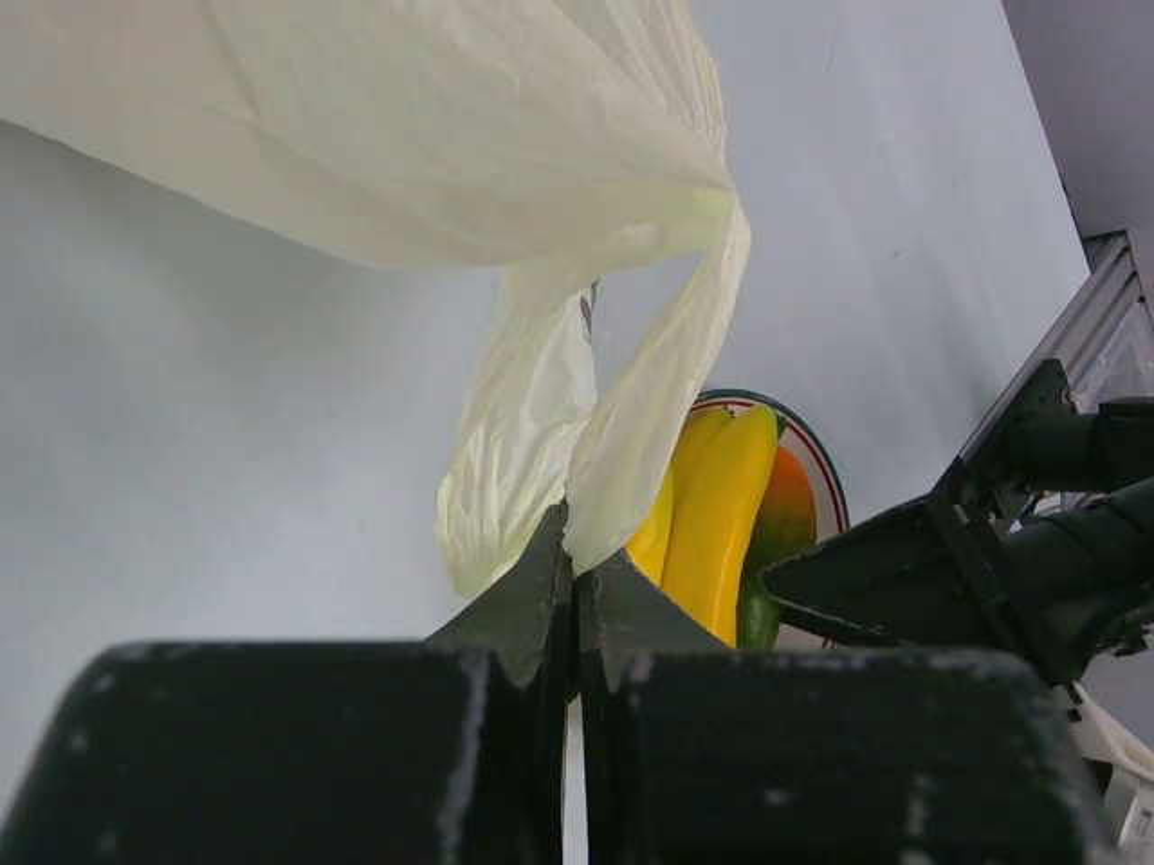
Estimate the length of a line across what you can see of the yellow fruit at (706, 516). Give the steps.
Real size ≈ 3.6 cm
Edges: (674, 510), (752, 526)
Size in pixels = √((752 - 674)² + (526 - 510)²) = 80 px
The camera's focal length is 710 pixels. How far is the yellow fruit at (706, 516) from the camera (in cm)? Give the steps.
Distance = focal length × real size / size in pixels = 710 × 3.6 / 80 = 31.9 cm
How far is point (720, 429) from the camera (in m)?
0.357
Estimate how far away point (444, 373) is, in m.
0.320
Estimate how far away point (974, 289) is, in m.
0.565
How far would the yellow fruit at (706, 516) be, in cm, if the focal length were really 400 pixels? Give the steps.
Distance = focal length × real size / size in pixels = 400 × 3.6 / 80 = 18.0 cm
